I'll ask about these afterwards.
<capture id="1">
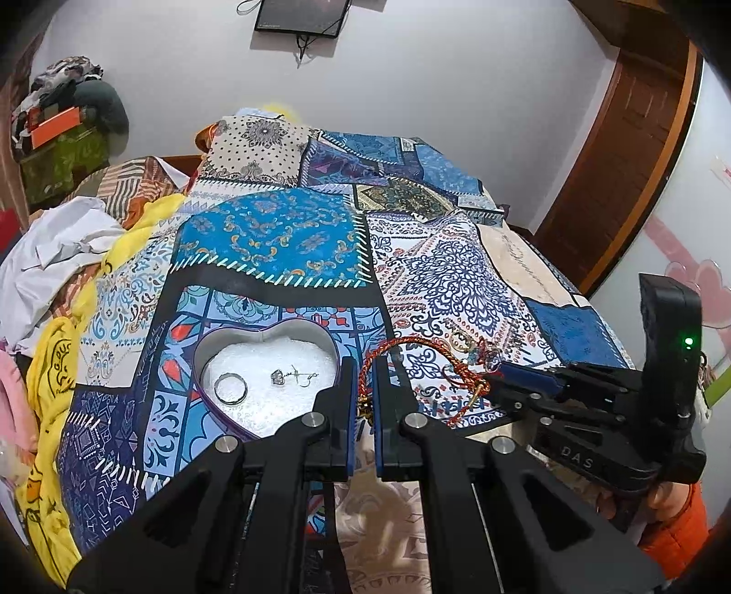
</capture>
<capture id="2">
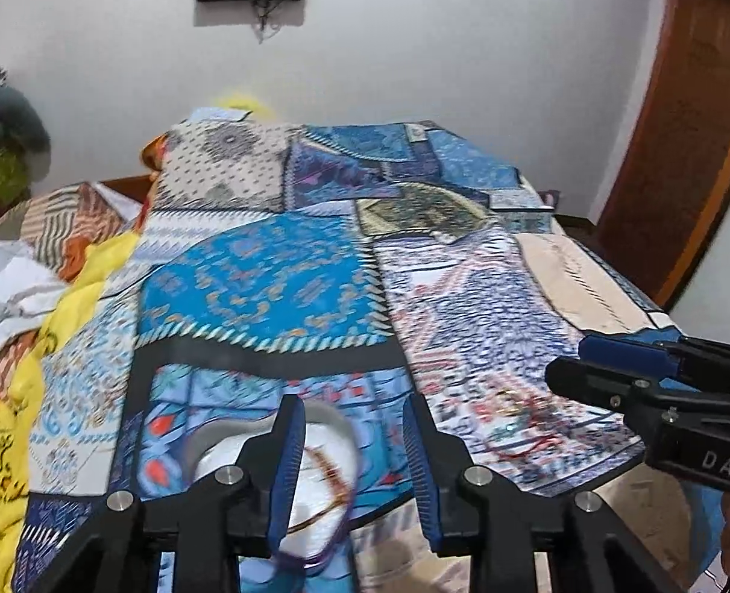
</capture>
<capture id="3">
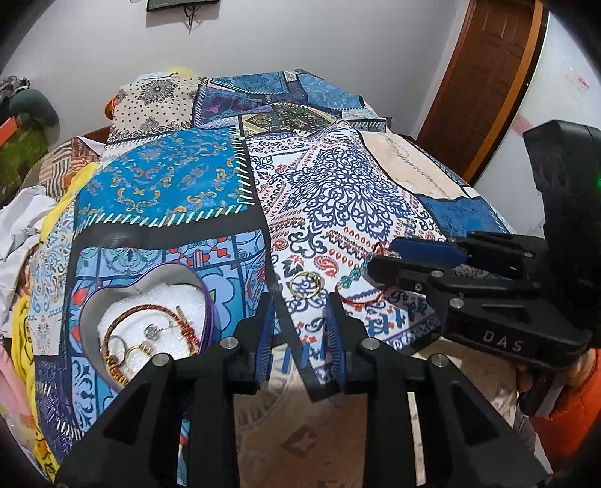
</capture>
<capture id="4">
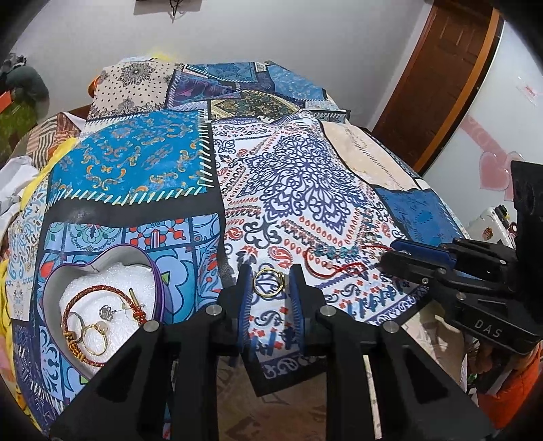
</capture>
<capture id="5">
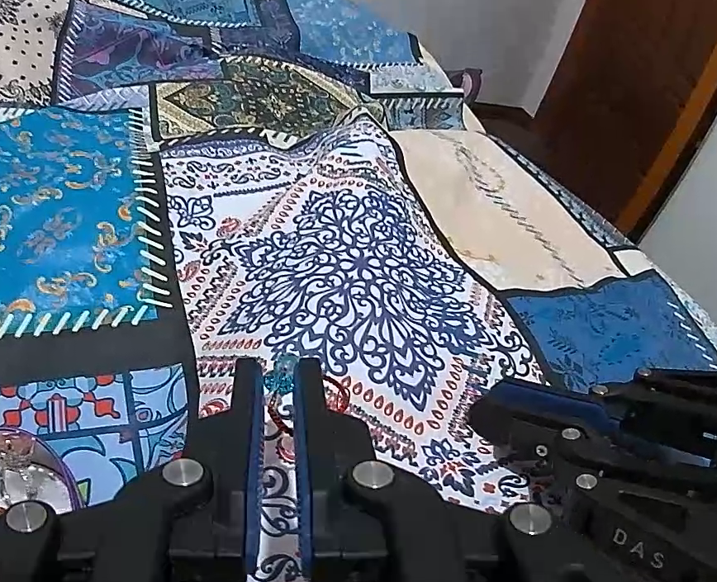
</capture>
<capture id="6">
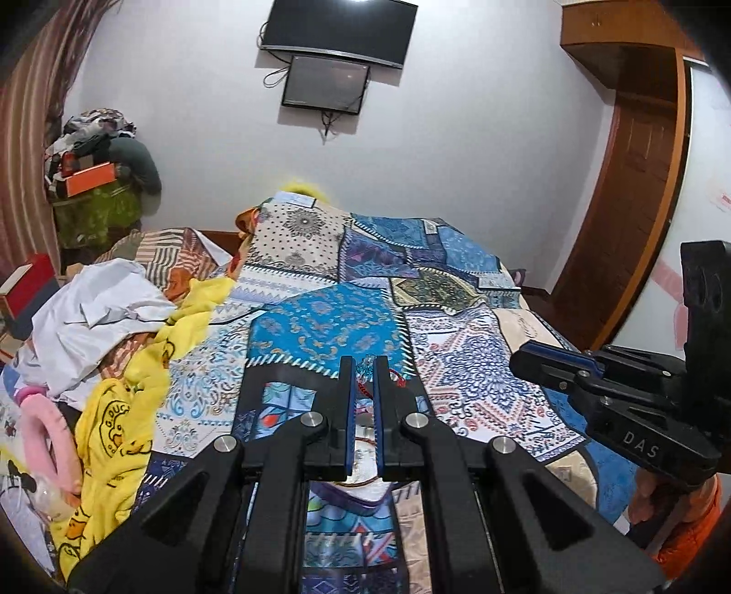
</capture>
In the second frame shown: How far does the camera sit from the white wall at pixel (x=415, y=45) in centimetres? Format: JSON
{"value_cm": 125.6}

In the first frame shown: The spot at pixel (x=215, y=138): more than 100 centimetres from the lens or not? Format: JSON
{"value": false}

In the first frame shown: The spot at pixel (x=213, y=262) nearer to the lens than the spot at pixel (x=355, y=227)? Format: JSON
{"value": true}

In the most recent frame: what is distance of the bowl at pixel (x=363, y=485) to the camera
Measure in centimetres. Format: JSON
{"value_cm": 19.6}

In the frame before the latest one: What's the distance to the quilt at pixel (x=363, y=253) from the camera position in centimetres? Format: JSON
{"value_cm": 24.8}

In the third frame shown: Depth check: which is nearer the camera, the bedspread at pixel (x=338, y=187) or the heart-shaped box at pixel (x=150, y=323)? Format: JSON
{"value": "heart-shaped box"}

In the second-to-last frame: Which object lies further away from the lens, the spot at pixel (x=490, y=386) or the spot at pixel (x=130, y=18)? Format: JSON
{"value": "spot at pixel (x=130, y=18)"}

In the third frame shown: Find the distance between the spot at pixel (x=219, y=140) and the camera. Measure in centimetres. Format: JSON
{"value_cm": 31.0}

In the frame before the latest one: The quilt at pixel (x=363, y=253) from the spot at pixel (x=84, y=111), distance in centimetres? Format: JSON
{"value_cm": 30.4}

